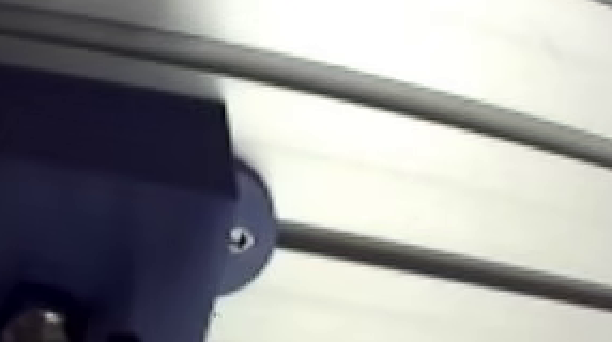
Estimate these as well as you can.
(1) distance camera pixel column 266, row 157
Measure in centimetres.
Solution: Its depth is about 24 centimetres.
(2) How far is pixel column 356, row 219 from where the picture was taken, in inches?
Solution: That's 10 inches.
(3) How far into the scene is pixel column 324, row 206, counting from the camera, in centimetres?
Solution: It's roughly 25 centimetres from the lens.
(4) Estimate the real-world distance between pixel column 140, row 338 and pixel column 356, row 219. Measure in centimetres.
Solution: I get 10 centimetres.
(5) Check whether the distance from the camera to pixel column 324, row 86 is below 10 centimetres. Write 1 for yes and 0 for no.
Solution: 0
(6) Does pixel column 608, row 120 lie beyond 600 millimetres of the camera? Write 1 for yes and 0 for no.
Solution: 0
